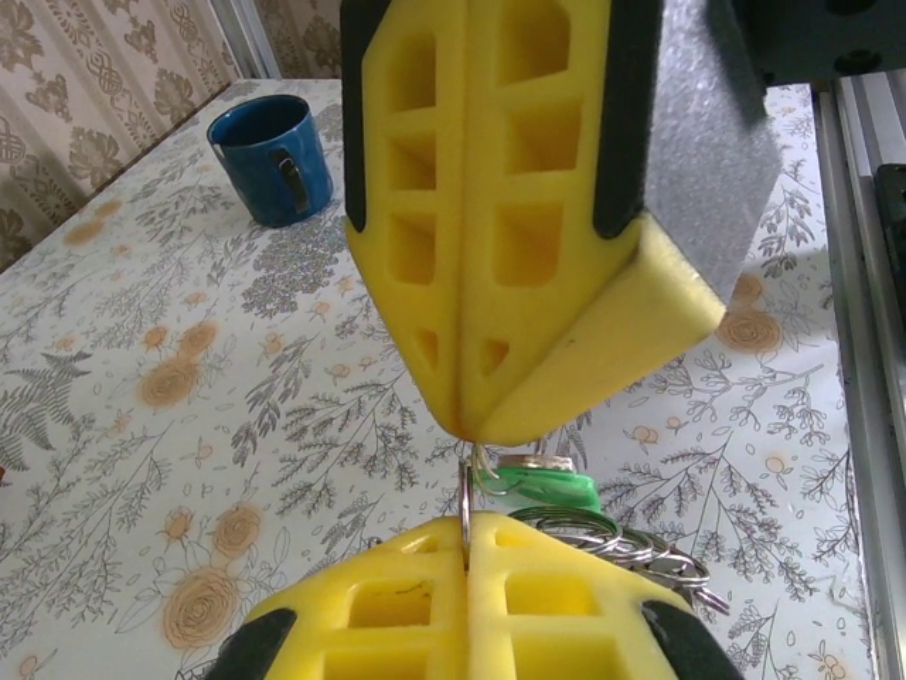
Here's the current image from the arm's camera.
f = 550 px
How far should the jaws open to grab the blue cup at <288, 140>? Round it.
about 8 cm

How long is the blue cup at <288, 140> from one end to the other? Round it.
about 12 cm

